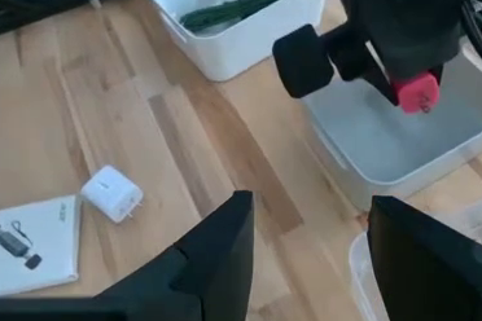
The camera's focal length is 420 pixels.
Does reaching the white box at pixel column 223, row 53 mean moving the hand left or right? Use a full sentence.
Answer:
To reach the white box at pixel column 223, row 53, the hand has to go left.
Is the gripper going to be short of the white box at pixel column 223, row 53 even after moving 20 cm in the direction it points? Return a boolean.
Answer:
true
